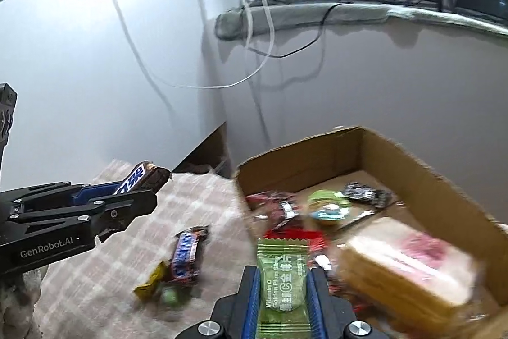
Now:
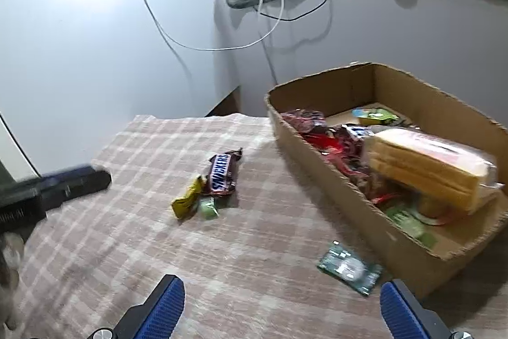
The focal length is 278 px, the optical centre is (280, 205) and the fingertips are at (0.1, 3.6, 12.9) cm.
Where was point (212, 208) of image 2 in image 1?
[174, 299]
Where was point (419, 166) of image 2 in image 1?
[393, 287]
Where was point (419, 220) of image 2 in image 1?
[387, 334]
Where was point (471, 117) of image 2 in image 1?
[463, 209]
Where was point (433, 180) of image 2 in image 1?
[406, 303]
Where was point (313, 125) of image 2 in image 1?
[282, 218]
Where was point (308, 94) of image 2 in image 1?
[284, 166]
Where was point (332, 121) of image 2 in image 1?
[309, 195]
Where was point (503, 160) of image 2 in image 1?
[492, 261]
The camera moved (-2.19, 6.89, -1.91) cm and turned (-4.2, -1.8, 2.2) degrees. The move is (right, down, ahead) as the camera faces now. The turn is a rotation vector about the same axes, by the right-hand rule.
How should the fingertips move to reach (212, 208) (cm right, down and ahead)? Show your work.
In image 1: (174, 299)
Lens distortion: too large to triangulate
Estimated depth ≈ 25.7 cm
Right of the camera = (x - centre x) × depth / focal length = (212 - 280) × 25.7 / 278 = -6.3 cm
Down from the camera = (y - centre y) × depth / focal length = (208 - 205) × 25.7 / 278 = 0.3 cm
Offset = (right, down, depth) - fingertips = (-6.3, 0.3, 25.7) - (0.1, 3.6, 12.9) = (-6.4, -3.3, 12.8) cm
Would closing now pinch that exact spot? no
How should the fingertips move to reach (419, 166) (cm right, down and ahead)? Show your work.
In image 1: (393, 287)
Lens distortion: too large to triangulate
Estimated depth ≈ 18.9 cm
Right of the camera ≈ 10.5 cm
Down from the camera ≈ -2.9 cm
Offset = (right, down, depth) - fingertips = (10.5, -2.9, 18.9) - (0.1, 3.6, 12.9) = (10.4, -6.5, 6.0) cm
Would closing now pinch that exact spot? no
